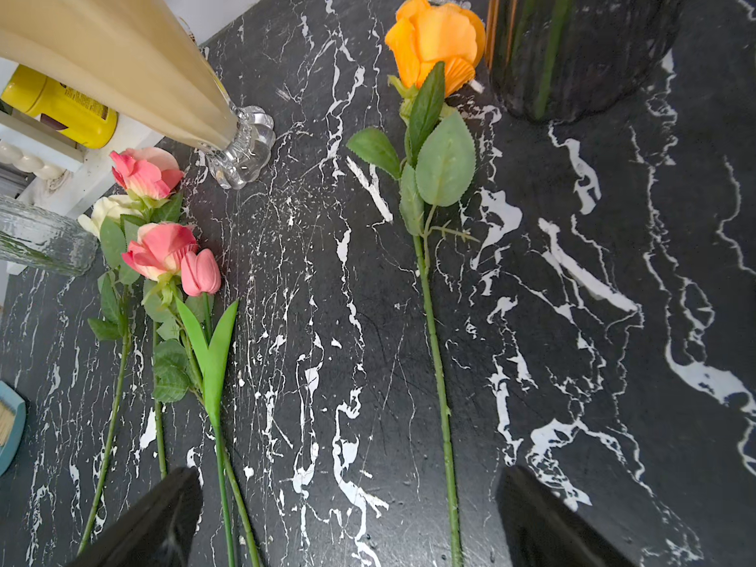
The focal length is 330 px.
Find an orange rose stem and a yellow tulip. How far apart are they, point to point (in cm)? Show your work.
Orange rose stem: pixel (417, 239), depth ≈ 25.1 cm
Yellow tulip: pixel (433, 34), depth ≈ 23.0 cm
Difference in the image plane ≈ 13.2 cm
Depth difference = 25.1 - 23.0 = 2.1 cm
Distance = sqrt(difference in the image plane^2 + depth difference^2) = sqrt(13.2^2 + 2.1^2) = 13.4 cm
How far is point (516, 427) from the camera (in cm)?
20.5
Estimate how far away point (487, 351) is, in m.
0.221
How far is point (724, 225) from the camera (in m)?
0.179
